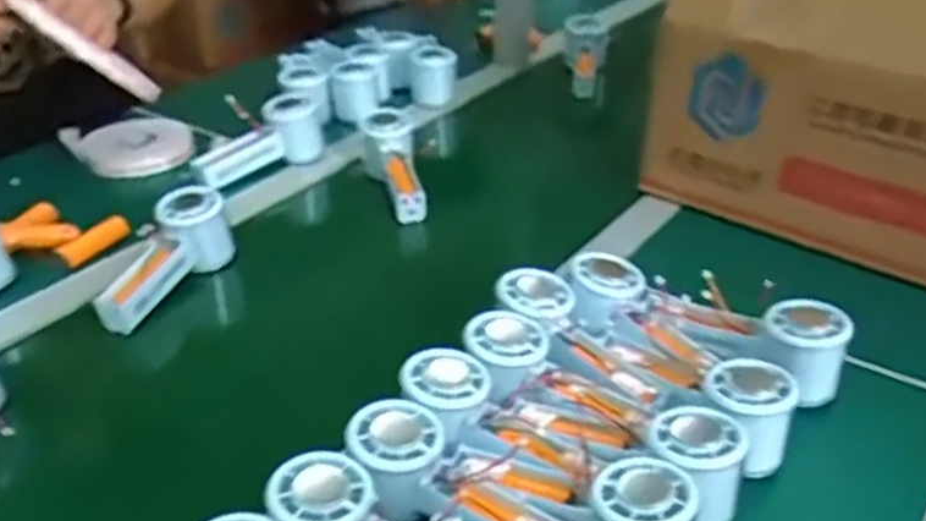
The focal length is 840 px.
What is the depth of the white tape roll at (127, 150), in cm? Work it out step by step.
Endpoints: (70, 152), (192, 130)
Physical size ≈ 13.9 cm
Apparent size = sqrt((192 - 70)^2 + (152 - 130)^2) = 124 px
Distance from the camera = focal length * physical size / apparent size = 840 * 13.9 / 124 = 94.2 cm
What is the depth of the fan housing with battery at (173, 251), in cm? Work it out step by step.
Endpoints: (93, 303), (225, 209)
Physical size ≈ 14.0 cm
Apparent size = sqrt((225 - 93)^2 + (303 - 209)^2) = 162 px
Distance from the camera = focal length * physical size / apparent size = 840 * 14.0 / 162 = 72.6 cm
